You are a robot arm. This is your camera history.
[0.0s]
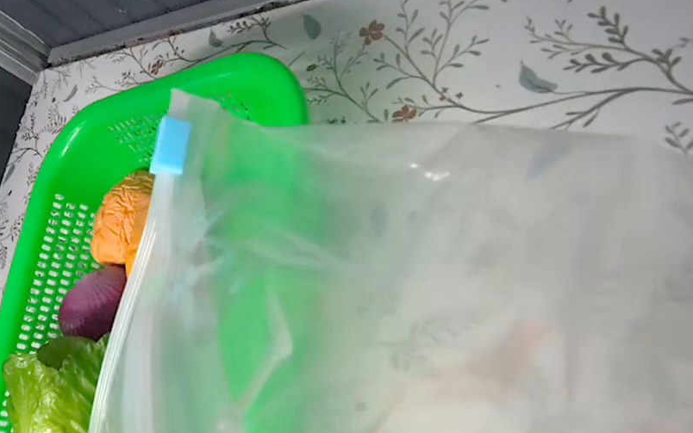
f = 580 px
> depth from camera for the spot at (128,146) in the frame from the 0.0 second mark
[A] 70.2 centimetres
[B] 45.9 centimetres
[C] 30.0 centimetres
B
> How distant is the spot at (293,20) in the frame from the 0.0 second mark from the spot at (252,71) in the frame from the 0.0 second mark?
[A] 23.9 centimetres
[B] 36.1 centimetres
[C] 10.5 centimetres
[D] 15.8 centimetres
D
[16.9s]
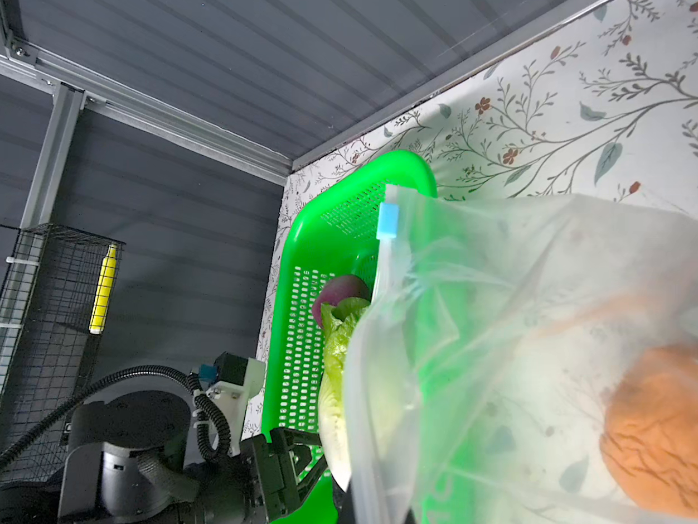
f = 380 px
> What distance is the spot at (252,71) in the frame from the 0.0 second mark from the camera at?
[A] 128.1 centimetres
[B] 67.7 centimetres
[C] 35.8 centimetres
C
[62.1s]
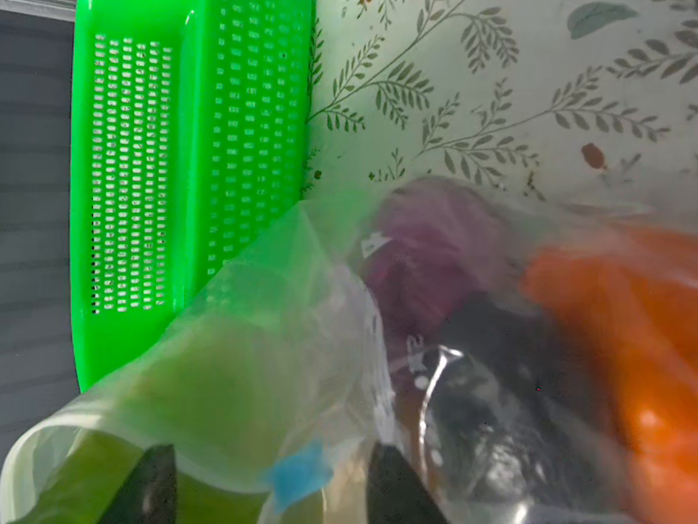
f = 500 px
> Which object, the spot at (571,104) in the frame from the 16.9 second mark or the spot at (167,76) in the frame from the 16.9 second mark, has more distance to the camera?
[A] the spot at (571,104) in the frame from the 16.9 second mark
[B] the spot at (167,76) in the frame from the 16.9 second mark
B
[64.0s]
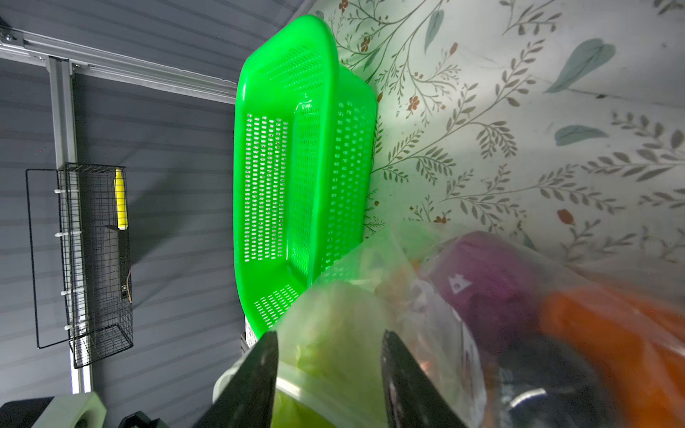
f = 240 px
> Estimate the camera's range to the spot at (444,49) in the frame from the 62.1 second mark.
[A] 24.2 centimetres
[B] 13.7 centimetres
A
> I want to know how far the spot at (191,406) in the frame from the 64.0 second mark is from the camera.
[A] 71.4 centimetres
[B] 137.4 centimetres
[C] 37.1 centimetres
A
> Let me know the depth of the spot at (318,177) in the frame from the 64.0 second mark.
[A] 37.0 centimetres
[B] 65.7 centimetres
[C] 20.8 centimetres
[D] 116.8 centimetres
C
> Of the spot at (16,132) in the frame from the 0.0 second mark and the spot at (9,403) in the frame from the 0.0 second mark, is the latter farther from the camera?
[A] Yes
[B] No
B
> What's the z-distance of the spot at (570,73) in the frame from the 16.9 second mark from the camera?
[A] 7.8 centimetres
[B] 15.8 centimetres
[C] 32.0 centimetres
C
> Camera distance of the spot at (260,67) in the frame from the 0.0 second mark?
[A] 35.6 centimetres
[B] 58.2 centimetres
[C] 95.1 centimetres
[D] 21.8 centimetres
A
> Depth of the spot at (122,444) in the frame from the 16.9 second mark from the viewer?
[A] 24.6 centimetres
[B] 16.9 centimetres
A
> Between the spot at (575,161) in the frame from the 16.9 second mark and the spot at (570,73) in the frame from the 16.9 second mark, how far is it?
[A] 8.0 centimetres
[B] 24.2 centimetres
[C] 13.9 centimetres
A
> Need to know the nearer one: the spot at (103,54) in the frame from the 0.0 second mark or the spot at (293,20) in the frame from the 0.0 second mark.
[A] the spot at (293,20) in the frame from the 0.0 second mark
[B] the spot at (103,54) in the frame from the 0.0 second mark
A
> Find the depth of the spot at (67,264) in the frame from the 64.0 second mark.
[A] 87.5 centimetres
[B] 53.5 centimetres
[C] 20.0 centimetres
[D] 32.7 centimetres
B
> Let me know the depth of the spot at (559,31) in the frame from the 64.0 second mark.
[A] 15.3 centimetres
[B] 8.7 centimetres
A
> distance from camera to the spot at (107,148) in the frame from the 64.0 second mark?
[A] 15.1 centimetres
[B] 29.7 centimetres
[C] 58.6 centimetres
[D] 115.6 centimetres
C
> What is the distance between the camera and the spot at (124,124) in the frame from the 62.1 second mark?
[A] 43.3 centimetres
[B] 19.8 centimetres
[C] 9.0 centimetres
A
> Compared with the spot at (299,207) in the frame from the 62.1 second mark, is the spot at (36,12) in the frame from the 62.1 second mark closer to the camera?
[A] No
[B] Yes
A
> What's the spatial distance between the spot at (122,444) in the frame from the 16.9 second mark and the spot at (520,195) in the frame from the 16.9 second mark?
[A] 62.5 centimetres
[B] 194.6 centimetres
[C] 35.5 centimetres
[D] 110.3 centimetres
C
